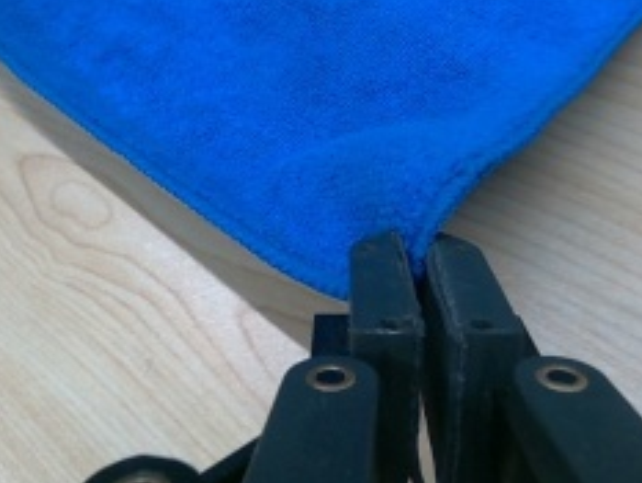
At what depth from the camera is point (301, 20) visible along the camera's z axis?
0.640 ft

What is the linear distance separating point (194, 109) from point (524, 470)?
0.152 meters

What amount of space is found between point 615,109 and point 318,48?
3.54 inches

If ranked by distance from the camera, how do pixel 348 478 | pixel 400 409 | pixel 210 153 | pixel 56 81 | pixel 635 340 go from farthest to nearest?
1. pixel 56 81
2. pixel 210 153
3. pixel 635 340
4. pixel 400 409
5. pixel 348 478

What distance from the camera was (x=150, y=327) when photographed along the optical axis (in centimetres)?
15.9

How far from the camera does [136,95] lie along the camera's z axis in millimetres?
197

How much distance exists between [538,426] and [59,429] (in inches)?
5.04

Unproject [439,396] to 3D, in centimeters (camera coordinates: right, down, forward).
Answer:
(1.6, 2.1, 8.0)

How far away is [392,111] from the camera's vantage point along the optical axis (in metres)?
0.171

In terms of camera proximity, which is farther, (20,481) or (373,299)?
(20,481)

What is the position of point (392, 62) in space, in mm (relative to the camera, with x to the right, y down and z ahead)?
(22, -54, 179)

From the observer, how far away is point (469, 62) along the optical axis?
172 mm

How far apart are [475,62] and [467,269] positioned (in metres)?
0.100

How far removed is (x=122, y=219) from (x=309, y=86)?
0.068 m

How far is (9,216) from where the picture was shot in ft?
0.616

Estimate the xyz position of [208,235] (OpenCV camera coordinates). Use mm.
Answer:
(-31, -2, 168)

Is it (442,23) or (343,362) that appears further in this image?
(442,23)

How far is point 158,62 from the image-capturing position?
0.202 m

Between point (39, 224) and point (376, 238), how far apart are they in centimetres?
11.8

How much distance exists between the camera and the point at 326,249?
0.140 meters

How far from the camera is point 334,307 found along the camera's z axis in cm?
14.5

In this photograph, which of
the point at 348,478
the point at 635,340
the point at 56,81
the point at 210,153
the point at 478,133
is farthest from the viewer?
the point at 56,81
